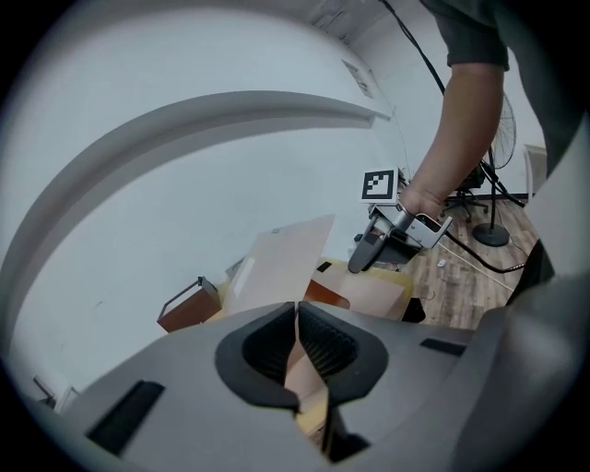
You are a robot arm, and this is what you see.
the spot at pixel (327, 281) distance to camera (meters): 0.256
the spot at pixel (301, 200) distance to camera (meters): 0.804
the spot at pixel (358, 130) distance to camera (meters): 1.169
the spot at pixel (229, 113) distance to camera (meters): 0.527
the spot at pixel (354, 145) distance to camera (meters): 1.115
